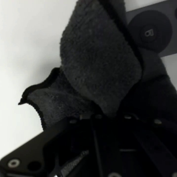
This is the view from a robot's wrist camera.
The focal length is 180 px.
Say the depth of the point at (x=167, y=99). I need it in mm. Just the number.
158
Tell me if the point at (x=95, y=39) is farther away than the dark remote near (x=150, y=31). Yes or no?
no
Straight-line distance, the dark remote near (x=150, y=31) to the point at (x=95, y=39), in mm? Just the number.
55
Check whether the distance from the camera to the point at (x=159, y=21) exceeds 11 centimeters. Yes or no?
yes
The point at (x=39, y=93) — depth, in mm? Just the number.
166
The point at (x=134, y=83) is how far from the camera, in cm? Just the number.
14.7
